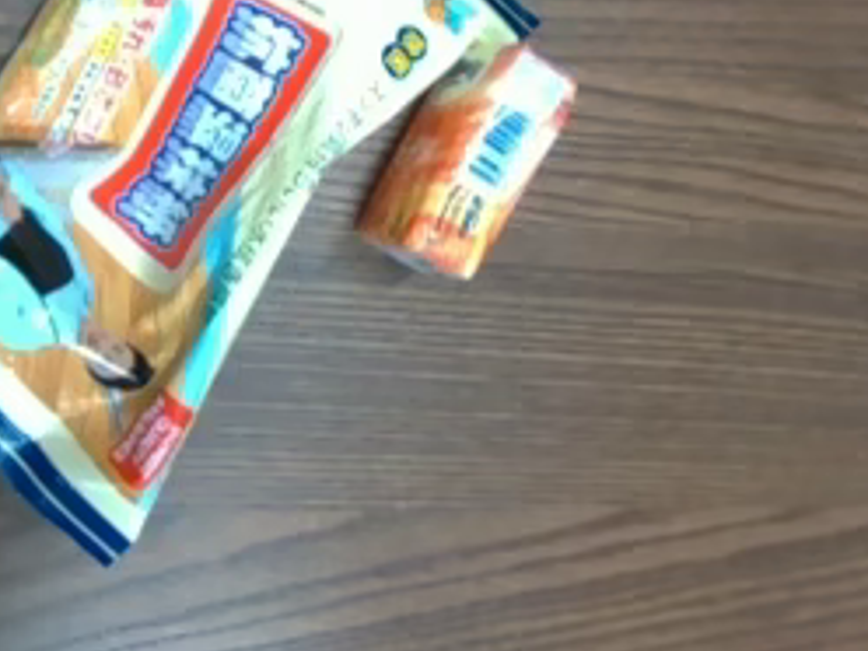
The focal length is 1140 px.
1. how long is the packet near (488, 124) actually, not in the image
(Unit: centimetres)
7.8
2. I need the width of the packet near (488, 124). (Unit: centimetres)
4.3
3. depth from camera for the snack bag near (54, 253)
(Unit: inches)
12.9
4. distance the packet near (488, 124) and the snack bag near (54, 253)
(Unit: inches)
5.5
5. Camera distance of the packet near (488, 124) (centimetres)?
35.6
